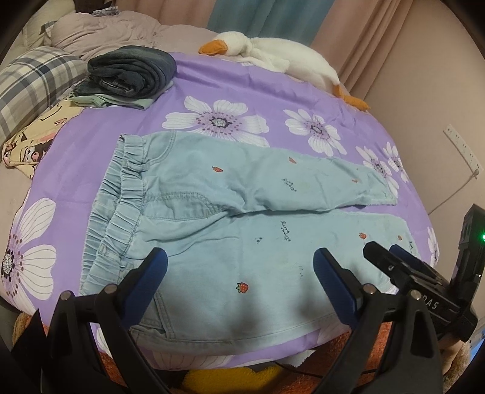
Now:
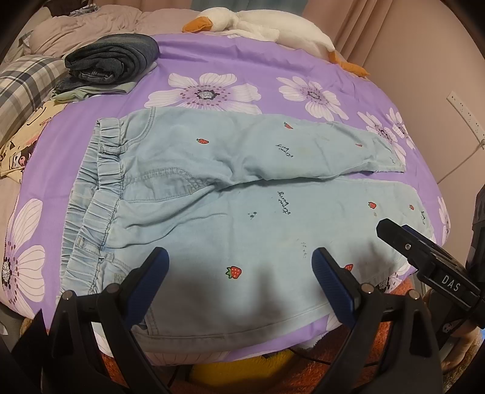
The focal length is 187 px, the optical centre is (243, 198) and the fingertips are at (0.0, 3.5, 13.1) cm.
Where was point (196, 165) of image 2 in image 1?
[213, 192]
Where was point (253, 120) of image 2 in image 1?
[262, 153]
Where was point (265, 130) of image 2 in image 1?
[273, 164]
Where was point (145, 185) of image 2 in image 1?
[166, 205]
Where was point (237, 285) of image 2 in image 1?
[244, 298]
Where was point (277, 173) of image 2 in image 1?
[282, 205]
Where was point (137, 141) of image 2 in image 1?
[158, 162]
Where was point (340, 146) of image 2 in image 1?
[338, 182]
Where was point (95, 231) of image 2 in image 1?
[117, 241]
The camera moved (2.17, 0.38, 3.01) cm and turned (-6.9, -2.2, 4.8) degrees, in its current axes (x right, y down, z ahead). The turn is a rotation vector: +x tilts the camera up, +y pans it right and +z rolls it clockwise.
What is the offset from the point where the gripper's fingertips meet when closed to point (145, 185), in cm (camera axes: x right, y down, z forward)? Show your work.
In image 1: (166, 205)
Lens distortion: too large to triangulate
Depth by eye ≈ 17.9 cm
Right of the camera ≈ -10.3 cm
Down from the camera ≈ -1.3 cm
Offset = (right, down, depth) − fingertips = (-10.3, -1.3, 17.9) − (0.0, 3.5, 13.1) = (-10.3, -4.8, 4.8) cm
Is that point where the fingertips would close? no
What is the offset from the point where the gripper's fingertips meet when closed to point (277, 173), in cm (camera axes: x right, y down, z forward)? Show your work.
In image 1: (282, 205)
Lens distortion: small
With the camera's turn undone = (282, 205) rotated by (6.9, 2.2, -4.8) degrees = (289, 179)
Disparity in x = 289 − 277 = 12 px
Pixels from centre = 289 − 243 = 46 px
Depth = (focal length × move right − pixels from centre × move ahead) / disparity = (187 × 2.17 − 46 × 3.01) / 12 = (405.79 − 138.46) / 12 = 267.33 / 12 = 22.3 cm
Right of the camera = (x − centre x) × depth / focal length = (277 − 243) × 22.3 / 187 = 4.1 cm
Down from the camera = (y − centre y) × depth / focal length = (173 − 198) × 22.3 / 187 = -3.0 cm
Offset = (right, down, depth) − fingertips = (4.1, -3.0, 22.3) − (0.0, 3.5, 13.1) = (4.1, -6.5, 9.2) cm
Is that point where the fingertips would close? no
